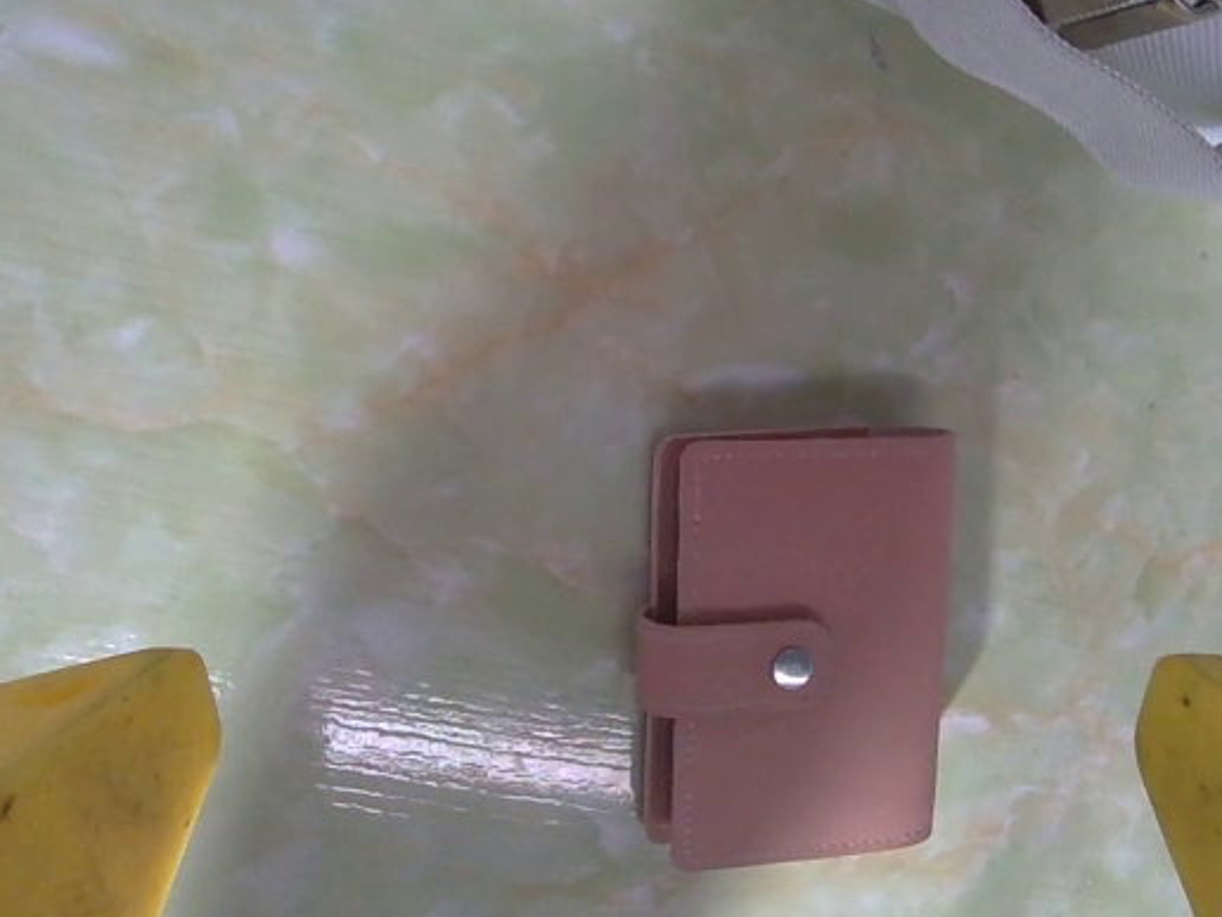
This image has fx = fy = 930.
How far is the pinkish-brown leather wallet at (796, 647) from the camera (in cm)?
22.8
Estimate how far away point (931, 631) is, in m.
0.23
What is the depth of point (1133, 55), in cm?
19.8
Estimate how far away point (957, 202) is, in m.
0.25
